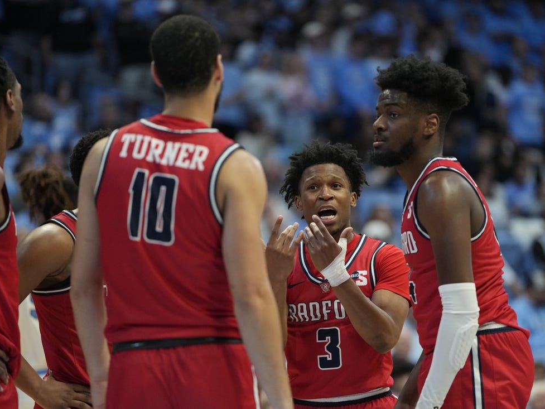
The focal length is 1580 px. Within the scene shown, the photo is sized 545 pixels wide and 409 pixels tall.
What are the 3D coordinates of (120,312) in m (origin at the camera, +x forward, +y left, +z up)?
(6.58, 0.63, -0.45)

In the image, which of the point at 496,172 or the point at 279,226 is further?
the point at 496,172

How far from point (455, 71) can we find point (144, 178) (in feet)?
10.2

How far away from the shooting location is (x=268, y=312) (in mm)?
6324

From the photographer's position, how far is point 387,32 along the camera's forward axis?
105ft

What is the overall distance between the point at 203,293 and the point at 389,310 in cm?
308

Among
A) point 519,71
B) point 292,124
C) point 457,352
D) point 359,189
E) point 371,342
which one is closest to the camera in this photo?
point 457,352

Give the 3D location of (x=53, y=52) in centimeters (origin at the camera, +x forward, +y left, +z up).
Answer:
(2647, 366, 255)

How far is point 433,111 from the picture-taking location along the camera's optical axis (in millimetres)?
8835

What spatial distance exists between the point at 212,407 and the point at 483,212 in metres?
2.15

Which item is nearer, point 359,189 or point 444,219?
point 444,219

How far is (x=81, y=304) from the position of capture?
6868mm

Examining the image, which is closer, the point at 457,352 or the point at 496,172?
the point at 457,352

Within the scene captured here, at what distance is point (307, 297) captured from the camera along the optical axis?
9.78 meters

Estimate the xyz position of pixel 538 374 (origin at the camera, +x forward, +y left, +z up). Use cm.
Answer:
(1725, -290, -185)

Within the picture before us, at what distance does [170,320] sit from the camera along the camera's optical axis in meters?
6.44

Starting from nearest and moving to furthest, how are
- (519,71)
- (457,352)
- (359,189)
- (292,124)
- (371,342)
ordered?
1. (457,352)
2. (371,342)
3. (359,189)
4. (292,124)
5. (519,71)

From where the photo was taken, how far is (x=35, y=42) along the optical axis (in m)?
27.1

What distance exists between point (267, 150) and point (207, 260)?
19892 millimetres

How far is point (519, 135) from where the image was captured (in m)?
31.2

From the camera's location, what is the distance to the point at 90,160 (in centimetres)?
678

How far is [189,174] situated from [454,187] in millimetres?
1808

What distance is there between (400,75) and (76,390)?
2.57 m
